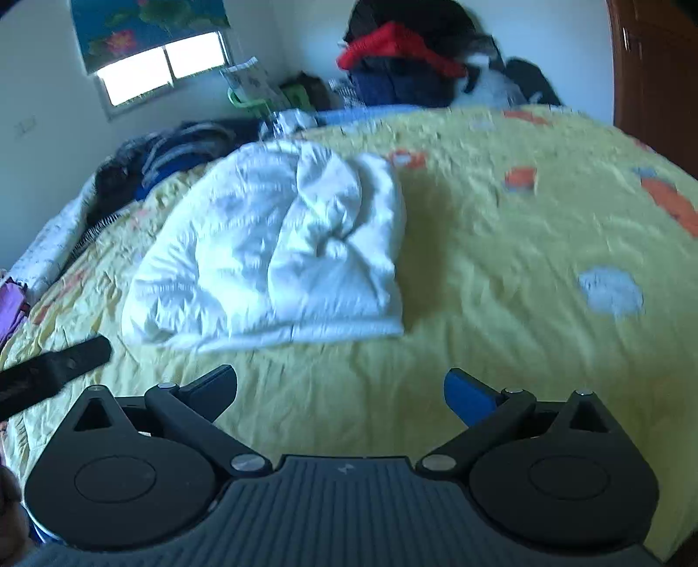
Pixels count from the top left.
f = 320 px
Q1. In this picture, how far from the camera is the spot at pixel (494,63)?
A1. 142.1cm

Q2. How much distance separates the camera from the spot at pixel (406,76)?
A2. 134.2cm

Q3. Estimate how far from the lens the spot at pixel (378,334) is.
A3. 24.1cm

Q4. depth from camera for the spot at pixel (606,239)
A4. 26.4cm

